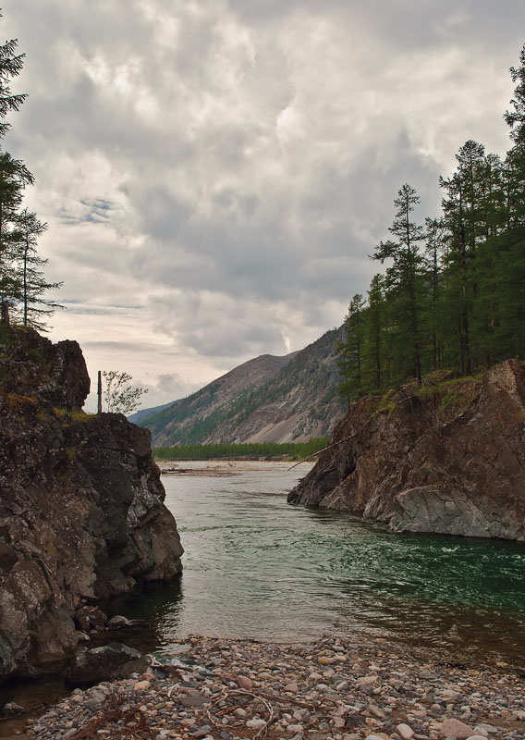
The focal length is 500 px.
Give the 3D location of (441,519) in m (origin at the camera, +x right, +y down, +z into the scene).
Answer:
(12.43, 10.37, 34.44)

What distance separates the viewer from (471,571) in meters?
23.7

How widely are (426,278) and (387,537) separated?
28662 mm

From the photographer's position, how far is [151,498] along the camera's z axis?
2420 cm

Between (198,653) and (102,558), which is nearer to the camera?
(198,653)

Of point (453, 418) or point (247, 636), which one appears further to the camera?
point (453, 418)

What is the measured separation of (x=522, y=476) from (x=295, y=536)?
596 inches

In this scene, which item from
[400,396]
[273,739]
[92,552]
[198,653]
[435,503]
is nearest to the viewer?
[273,739]

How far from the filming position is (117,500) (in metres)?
20.8

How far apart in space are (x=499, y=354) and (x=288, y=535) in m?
24.4

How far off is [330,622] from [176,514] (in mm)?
31456

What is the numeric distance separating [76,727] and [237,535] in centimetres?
2528

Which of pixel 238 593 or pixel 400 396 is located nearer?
pixel 238 593

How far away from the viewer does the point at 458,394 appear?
130 ft

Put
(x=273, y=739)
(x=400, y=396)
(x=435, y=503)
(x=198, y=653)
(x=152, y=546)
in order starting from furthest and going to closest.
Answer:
(x=400, y=396), (x=435, y=503), (x=152, y=546), (x=198, y=653), (x=273, y=739)

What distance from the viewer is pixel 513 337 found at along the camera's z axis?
40281 mm

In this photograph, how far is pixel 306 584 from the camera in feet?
71.5

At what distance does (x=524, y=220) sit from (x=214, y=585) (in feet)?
108

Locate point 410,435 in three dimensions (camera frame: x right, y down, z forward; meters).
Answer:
(12.99, 5.71, 43.41)

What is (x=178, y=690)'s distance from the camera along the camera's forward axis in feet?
35.5

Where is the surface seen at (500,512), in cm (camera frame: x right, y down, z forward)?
(1547, 928, 3222)

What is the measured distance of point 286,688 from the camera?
1095 centimetres

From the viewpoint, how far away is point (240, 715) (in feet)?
31.8
